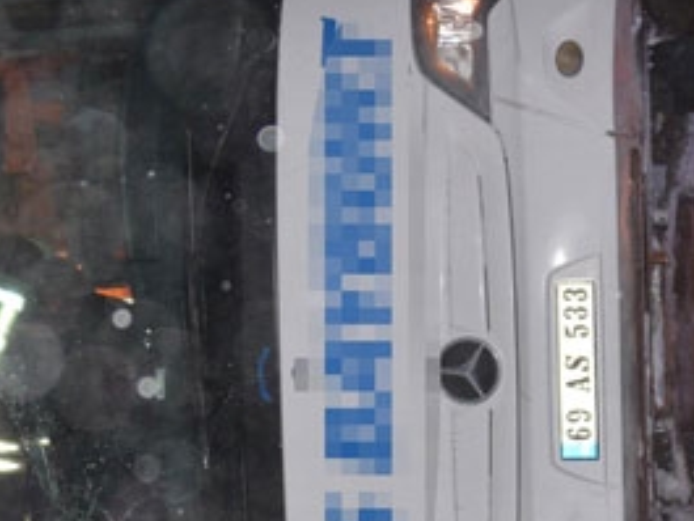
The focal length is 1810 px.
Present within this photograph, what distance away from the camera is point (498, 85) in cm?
507

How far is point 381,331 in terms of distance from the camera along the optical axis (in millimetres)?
4938

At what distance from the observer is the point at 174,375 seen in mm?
5200

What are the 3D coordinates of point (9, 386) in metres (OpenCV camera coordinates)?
(-1.10, 0.41, 5.94)

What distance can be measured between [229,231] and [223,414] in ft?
1.69

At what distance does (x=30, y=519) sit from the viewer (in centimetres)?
686

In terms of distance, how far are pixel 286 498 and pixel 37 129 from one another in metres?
3.31

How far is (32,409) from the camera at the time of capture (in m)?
5.79

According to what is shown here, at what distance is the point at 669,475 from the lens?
7.15m

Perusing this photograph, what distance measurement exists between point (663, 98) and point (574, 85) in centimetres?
90

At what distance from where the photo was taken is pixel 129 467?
5294 millimetres

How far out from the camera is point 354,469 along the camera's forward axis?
4939 mm

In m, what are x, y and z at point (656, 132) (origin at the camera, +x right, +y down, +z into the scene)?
(1.26, -0.52, 7.34)

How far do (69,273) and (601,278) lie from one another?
1764 millimetres

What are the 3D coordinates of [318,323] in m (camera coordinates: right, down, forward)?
(-0.08, 0.17, 4.95)

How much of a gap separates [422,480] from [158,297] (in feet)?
3.12

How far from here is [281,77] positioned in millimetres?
5073

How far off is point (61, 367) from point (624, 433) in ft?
5.75
